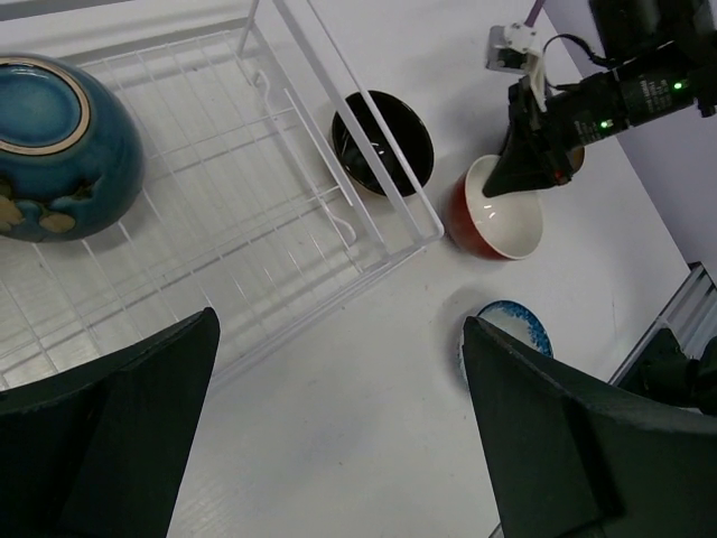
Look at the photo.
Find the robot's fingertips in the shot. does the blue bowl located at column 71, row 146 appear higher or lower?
higher
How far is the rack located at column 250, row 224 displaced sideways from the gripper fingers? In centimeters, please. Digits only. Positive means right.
-9.6
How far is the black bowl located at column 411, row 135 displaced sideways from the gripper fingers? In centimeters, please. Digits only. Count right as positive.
+5.9
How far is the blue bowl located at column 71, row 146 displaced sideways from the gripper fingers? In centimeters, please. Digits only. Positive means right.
-16.2
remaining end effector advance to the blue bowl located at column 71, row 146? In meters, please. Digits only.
0.133
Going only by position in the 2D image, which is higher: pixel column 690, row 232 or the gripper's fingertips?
pixel column 690, row 232
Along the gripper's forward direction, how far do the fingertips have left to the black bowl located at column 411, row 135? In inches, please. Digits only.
12.7
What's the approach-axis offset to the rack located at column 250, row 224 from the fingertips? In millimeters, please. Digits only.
212
